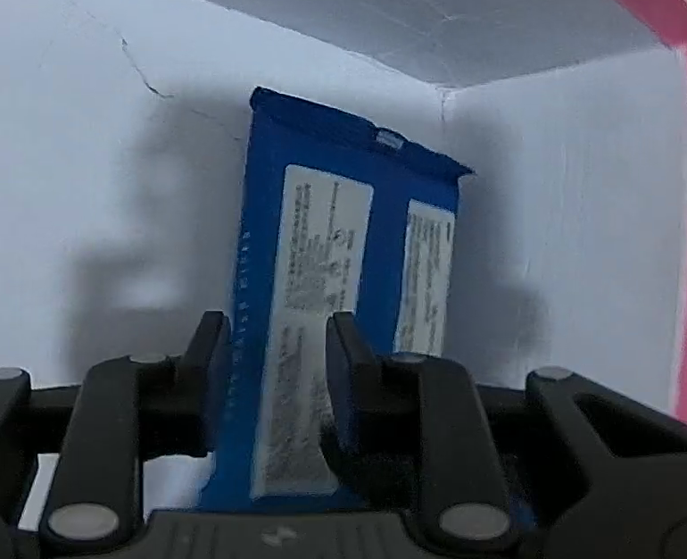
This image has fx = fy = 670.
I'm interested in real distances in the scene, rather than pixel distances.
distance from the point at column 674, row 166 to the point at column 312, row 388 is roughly twelve centimetres
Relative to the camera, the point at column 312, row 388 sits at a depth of eighteen centimetres.
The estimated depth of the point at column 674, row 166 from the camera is seventeen centimetres.
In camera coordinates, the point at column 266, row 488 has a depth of seventeen centimetres.
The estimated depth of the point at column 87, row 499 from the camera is seven centimetres.
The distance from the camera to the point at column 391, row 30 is nineteen centimetres.
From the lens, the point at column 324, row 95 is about twenty centimetres away.
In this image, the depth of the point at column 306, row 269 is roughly eighteen centimetres.
